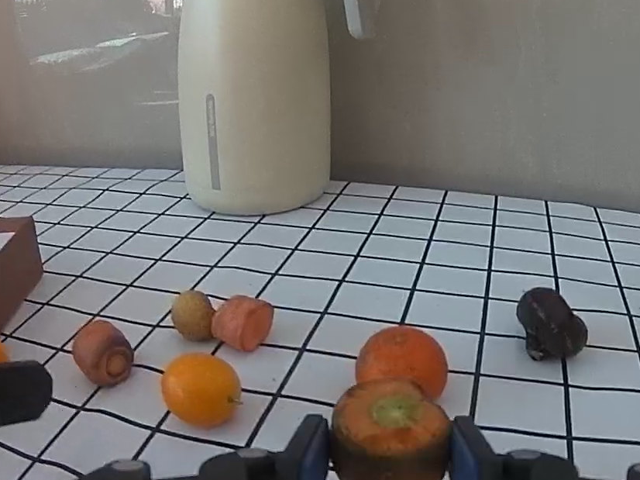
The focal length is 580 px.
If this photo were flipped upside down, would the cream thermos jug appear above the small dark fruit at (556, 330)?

No.

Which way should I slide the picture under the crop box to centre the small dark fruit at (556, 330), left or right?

Left.

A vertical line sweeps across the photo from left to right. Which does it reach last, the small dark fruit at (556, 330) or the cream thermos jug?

The small dark fruit.

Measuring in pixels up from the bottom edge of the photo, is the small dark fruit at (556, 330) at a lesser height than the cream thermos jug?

Yes.

